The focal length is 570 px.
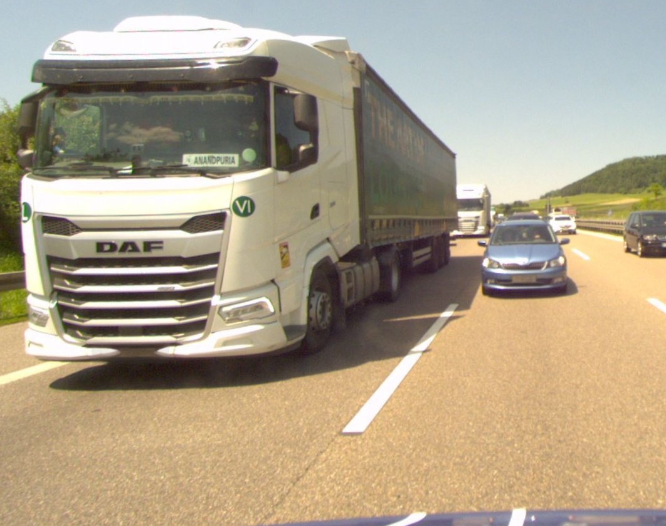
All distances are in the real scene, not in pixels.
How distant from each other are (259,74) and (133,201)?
1.61m

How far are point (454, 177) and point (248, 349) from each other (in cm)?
1590

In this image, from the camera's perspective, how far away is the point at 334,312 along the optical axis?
7.61 metres

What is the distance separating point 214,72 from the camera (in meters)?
5.91

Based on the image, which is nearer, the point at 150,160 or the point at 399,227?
the point at 150,160

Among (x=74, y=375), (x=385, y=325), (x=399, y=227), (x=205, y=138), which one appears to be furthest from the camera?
(x=399, y=227)

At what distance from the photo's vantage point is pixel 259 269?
5881mm

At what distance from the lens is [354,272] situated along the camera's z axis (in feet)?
29.4

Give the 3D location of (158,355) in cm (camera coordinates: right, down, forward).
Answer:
(-142, 82, 599)

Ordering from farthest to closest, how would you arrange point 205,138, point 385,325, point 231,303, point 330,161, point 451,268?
point 451,268 > point 385,325 > point 205,138 > point 330,161 > point 231,303

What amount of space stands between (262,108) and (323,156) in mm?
1373

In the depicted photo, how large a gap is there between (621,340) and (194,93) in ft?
18.4

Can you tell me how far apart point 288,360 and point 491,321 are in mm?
3848

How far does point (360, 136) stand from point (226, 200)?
3.54 m

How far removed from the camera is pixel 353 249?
8.38 m

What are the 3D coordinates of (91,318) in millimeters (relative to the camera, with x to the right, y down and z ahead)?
(-2024, 476, 6210)

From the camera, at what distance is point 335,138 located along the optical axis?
762 centimetres

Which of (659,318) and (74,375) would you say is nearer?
(74,375)

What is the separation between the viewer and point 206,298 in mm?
5873

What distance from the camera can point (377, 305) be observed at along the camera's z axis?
10.6 metres

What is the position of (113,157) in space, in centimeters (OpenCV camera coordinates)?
(-235, -126, 772)

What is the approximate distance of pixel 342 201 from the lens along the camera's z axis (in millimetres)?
7887

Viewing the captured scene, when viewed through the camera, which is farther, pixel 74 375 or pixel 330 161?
pixel 330 161
